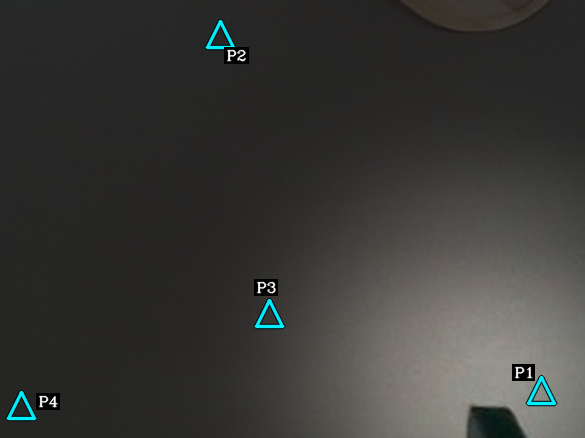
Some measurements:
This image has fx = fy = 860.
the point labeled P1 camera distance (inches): 26
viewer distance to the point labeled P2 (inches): 24
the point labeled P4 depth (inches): 27
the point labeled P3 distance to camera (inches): 26
